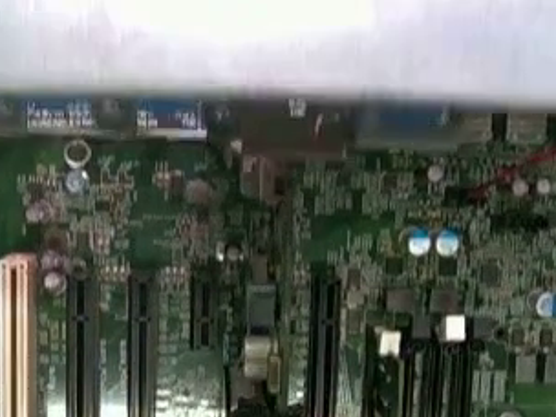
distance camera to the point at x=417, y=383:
9.8 inches
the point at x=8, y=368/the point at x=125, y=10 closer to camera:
the point at x=125, y=10
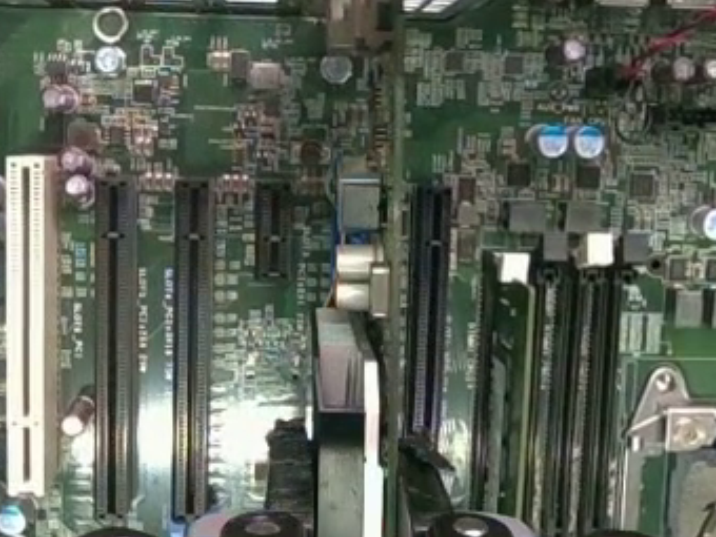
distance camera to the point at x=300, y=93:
8.4 inches
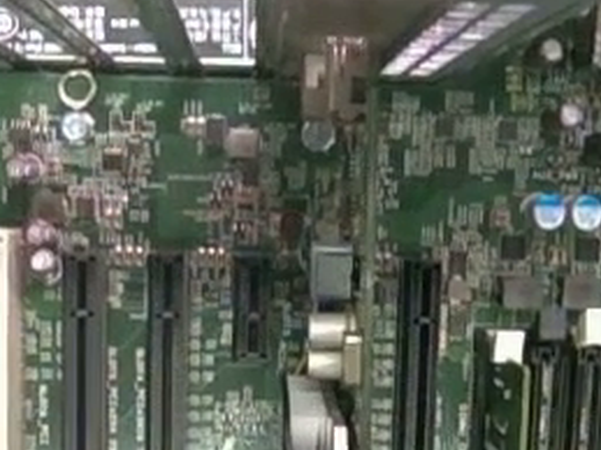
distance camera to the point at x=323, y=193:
8.9 inches
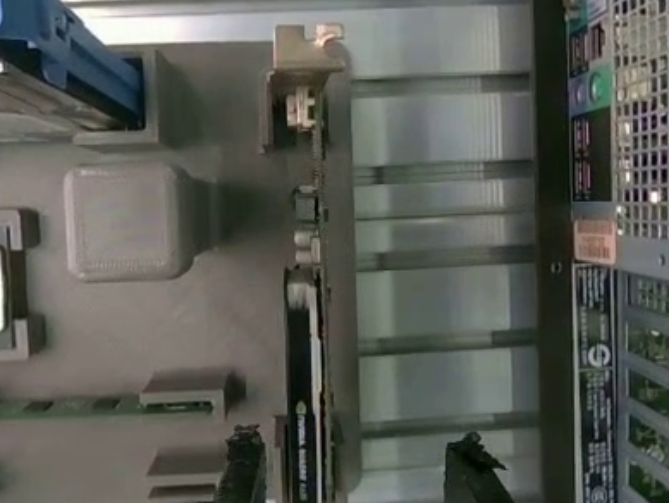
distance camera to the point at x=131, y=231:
6.4 inches
